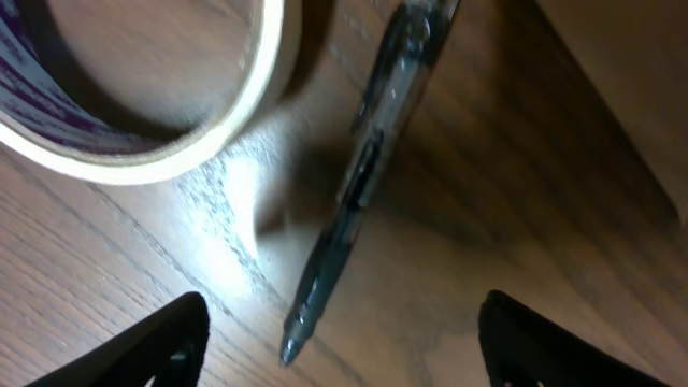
> where's the white tape roll at (51, 130) from the tool tip, lateral vertical and depth
Report lengths in cm. A rough figure will do.
left 8 centimetres, up 5 centimetres, forward 2 centimetres
